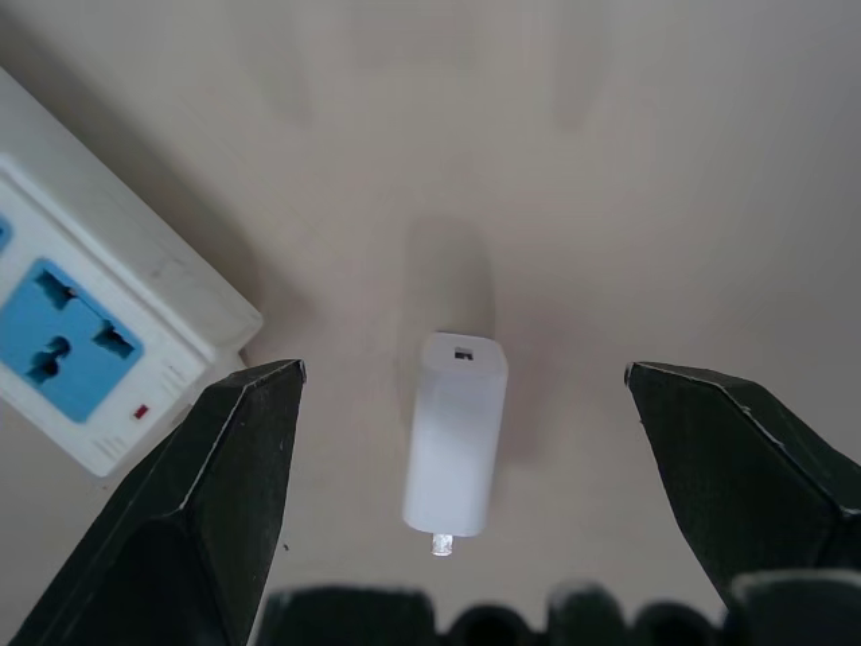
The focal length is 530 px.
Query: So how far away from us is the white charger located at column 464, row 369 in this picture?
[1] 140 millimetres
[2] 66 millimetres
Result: 1
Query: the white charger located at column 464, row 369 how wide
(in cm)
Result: 2.3 centimetres.
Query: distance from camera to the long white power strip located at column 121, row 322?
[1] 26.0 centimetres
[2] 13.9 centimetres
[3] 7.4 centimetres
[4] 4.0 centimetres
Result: 2
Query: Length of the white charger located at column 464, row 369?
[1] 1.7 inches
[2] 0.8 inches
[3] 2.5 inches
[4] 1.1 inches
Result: 3
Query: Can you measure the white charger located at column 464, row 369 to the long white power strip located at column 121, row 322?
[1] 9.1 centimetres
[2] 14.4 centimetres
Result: 1
